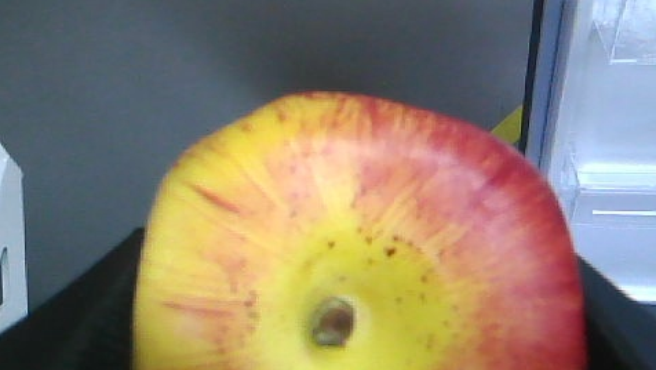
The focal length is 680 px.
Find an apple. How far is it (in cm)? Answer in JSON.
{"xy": [357, 298], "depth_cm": 9.2}
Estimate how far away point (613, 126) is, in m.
0.78
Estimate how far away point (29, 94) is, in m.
1.70
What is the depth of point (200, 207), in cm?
9.4
